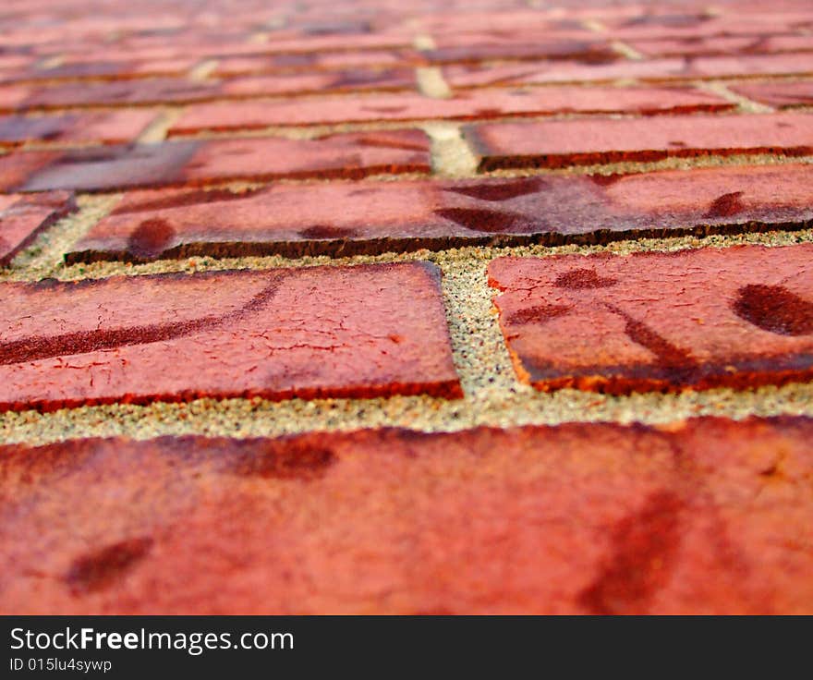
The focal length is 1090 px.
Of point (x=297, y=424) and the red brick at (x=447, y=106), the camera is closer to point (x=297, y=424).
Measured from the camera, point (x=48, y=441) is 24.1 cm away.
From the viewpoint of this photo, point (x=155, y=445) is 23.8 cm away.
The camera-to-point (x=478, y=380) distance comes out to 24.6 cm.
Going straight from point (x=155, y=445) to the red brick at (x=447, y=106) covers 19.2 cm.
